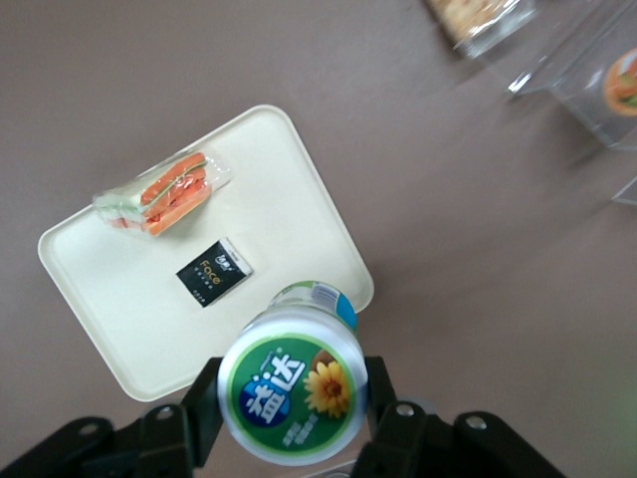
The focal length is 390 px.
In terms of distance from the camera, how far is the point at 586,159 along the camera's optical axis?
405mm

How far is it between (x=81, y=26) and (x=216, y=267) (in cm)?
32.0

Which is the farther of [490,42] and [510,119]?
[510,119]

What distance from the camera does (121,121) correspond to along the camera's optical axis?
0.46m

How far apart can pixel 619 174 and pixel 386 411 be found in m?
0.44

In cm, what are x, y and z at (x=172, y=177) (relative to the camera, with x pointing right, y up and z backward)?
(-15.8, 6.5, -40.3)

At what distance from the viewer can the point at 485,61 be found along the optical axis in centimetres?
39.6

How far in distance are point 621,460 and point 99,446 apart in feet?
1.99

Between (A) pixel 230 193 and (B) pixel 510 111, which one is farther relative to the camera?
(A) pixel 230 193

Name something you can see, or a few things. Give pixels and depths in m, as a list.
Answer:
- green gum (294, 395): 0.136 m
- tray (120, 300): 0.507 m

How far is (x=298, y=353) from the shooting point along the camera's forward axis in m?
0.14

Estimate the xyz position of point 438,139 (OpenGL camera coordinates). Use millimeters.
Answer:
(127, 109, -420)

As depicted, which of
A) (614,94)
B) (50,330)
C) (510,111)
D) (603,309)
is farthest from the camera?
(50,330)

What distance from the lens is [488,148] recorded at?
0.41 metres

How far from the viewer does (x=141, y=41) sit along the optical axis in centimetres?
43.6

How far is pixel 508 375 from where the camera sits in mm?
466

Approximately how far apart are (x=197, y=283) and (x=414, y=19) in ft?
1.24

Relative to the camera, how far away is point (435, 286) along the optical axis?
0.45m
